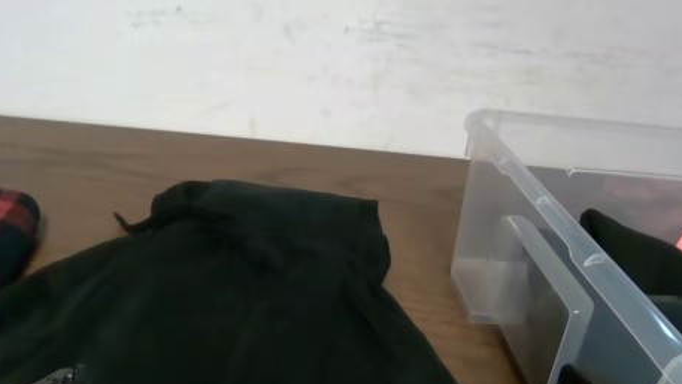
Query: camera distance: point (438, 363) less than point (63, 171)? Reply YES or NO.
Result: YES.
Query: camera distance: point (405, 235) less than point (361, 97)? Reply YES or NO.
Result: YES.
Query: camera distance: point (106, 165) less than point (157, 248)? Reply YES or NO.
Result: NO.
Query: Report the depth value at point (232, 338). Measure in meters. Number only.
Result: 0.265
